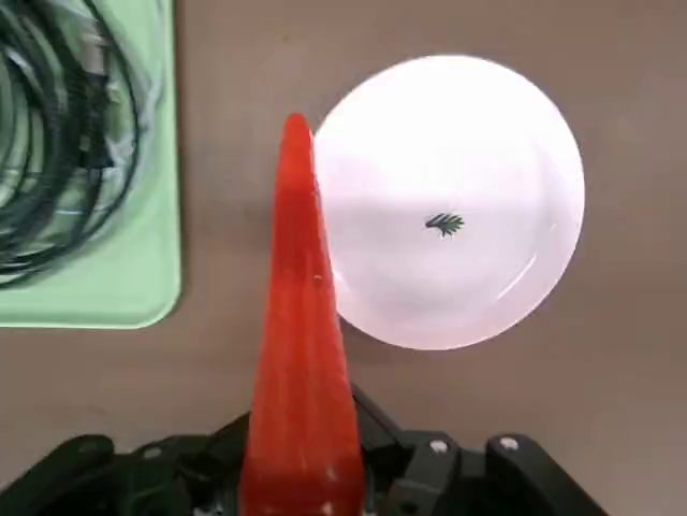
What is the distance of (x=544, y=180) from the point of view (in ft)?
0.90

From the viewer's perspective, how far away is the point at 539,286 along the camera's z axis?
0.28 meters

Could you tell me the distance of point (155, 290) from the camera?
27.6 cm

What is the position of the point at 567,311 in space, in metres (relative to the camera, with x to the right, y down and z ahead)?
(0.160, 0.035, 0.300)

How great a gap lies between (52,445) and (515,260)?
35.4cm

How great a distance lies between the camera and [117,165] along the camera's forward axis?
0.25 metres

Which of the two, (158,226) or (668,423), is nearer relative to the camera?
(158,226)

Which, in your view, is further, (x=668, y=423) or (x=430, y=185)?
(x=668, y=423)

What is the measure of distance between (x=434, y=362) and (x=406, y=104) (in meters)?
0.18

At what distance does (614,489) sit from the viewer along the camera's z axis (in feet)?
1.11

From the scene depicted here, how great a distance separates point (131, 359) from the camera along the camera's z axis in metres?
0.29

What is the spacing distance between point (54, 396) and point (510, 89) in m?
0.37

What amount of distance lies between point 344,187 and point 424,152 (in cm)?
5.6

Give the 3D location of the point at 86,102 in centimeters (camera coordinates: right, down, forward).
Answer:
(-14.6, -8.9, 23.0)

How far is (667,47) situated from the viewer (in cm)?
26.5

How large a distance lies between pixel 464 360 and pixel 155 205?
23.7 cm

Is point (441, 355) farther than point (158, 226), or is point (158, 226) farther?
point (441, 355)

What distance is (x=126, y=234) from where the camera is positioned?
26.6 centimetres

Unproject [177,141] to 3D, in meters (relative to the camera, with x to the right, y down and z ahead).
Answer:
(-0.105, -0.075, 0.257)

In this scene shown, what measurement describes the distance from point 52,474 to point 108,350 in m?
0.22

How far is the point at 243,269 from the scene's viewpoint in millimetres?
278

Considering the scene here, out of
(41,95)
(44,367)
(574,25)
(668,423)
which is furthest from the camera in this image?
(668,423)

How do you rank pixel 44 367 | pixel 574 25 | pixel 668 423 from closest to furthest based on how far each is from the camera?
pixel 574 25, pixel 44 367, pixel 668 423
